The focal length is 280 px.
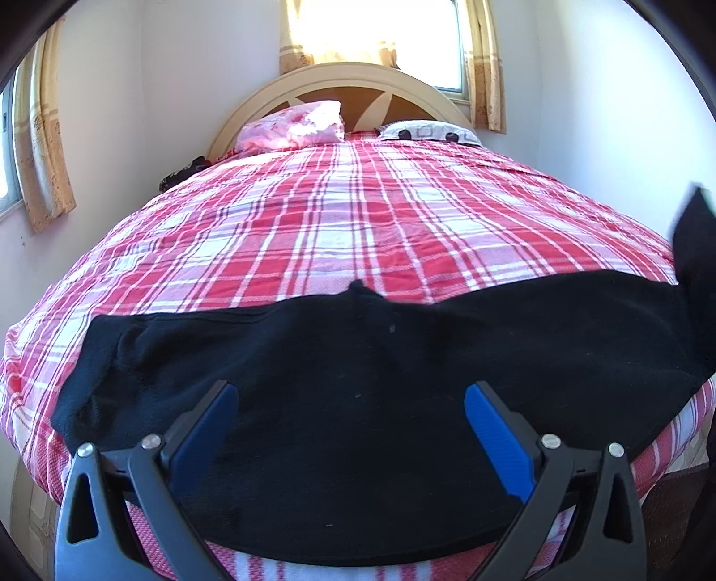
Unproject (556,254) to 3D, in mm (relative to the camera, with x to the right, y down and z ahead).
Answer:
(211, -52, 219)

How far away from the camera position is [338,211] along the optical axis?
1.239 ft

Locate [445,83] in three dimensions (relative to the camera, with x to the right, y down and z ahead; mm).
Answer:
(674, -1568, 1376)

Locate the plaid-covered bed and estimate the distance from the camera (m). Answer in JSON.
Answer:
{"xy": [358, 214], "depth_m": 0.368}

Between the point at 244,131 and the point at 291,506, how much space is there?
1.533 m

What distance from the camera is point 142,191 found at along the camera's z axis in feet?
4.528

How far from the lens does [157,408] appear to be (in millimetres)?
132

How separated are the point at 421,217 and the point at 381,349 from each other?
0.828ft

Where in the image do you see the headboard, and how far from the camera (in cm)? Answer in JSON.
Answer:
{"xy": [358, 74], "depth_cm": 125.4}

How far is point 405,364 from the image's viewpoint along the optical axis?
0.146 metres

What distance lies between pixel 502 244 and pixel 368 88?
1688 mm

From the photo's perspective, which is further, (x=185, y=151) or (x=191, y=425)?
(x=185, y=151)

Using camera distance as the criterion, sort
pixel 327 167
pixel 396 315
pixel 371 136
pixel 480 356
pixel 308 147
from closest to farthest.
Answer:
pixel 480 356 < pixel 396 315 < pixel 327 167 < pixel 308 147 < pixel 371 136

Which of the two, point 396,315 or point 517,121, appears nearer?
point 396,315

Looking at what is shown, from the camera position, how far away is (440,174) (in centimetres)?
58.0

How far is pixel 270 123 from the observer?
1092 mm

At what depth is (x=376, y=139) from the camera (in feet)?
4.076

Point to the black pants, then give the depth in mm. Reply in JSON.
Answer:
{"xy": [358, 380], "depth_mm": 142}

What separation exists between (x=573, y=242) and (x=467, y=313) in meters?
0.214

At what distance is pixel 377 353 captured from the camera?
0.498ft
